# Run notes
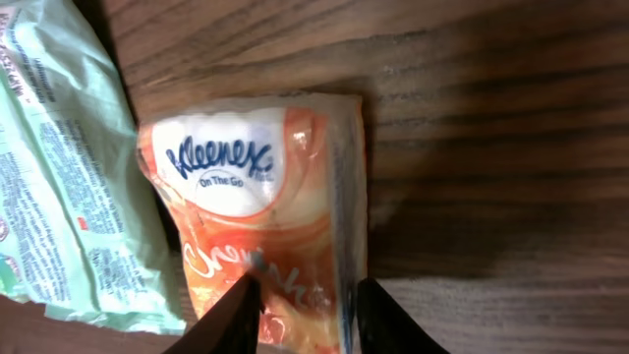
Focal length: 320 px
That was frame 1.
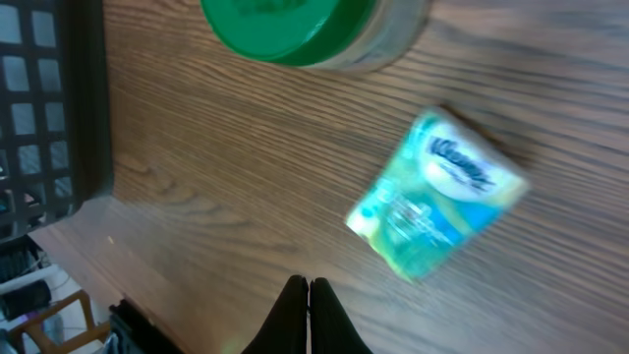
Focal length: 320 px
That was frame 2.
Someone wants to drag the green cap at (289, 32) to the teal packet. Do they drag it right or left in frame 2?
right
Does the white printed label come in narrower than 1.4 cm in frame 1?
no
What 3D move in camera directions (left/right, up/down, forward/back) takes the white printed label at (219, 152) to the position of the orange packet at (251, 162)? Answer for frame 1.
0.8 cm to the right, 0.2 cm down and 0.2 cm back
